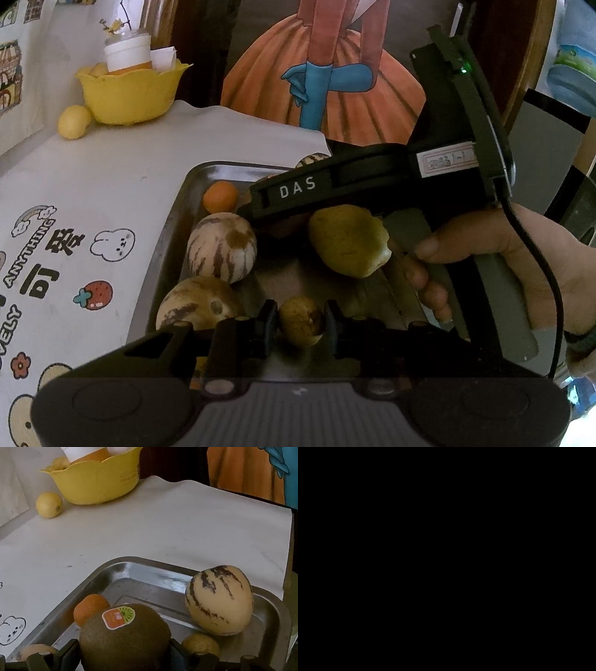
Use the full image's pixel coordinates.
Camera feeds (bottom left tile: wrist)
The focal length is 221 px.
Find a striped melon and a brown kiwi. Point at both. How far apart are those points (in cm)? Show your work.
Striped melon: at (219, 603), depth ~ 13.7 cm
Brown kiwi: at (124, 647), depth ~ 11.4 cm
Offset across the image ~ 6.8 cm
Depth offset = 13.7 - 11.4 = 2.3 cm
Total distance = sqrt(offset across the image**2 + depth offset**2) = sqrt(6.8**2 + 2.3**2) = 7.2 cm
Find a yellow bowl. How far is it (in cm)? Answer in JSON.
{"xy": [96, 476], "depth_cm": 34.1}
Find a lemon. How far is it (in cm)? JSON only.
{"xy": [49, 504], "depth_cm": 39.6}
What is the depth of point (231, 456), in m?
0.474
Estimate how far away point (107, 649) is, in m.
0.115
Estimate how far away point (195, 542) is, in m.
0.265
